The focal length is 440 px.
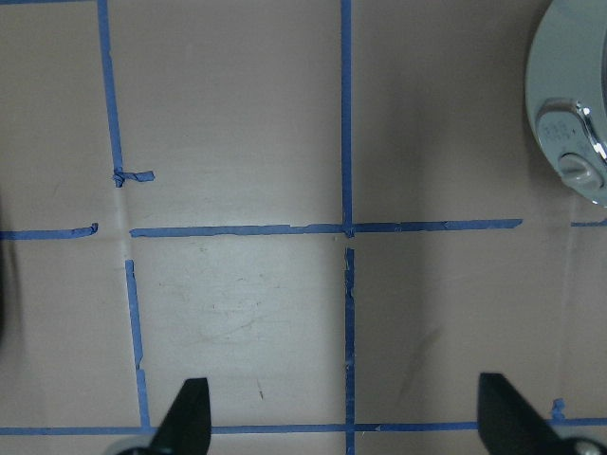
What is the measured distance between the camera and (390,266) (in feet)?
1.564

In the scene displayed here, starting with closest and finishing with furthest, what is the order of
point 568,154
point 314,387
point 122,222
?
point 568,154 < point 122,222 < point 314,387

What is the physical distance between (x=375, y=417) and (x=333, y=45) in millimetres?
413

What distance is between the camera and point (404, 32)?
432 mm

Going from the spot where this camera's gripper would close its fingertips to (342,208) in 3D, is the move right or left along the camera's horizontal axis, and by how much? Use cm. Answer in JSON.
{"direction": "right", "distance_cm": 2.5}

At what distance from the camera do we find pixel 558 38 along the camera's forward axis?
1.222 ft

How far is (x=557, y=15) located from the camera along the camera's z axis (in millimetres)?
373

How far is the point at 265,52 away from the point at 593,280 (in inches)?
16.74

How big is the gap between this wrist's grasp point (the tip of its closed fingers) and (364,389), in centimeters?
37.1

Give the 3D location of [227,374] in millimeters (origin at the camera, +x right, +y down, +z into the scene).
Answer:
(-92, 170, 503)

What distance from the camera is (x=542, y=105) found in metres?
0.391

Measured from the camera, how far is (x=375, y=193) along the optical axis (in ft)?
1.517

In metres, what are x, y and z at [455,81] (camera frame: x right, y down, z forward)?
(0.148, -0.146, 0.440)

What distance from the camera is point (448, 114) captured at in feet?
1.464

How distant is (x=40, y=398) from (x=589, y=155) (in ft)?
2.042

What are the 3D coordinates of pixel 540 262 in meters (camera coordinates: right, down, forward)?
(0.251, 0.038, 0.474)

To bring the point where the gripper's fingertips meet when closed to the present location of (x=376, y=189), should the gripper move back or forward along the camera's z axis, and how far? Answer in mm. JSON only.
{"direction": "forward", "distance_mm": 301}

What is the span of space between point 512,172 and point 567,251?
108 mm

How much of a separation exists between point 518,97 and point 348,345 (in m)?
0.317

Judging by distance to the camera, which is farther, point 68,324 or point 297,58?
point 68,324

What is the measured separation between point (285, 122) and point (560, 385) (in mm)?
429

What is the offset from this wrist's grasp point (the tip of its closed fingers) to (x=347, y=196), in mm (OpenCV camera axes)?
(30, -90, 302)

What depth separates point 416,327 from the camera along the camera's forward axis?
0.490 m

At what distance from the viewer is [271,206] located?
0.466m

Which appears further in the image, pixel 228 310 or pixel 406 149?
pixel 228 310

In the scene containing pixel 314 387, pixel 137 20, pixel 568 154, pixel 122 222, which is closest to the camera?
pixel 568 154
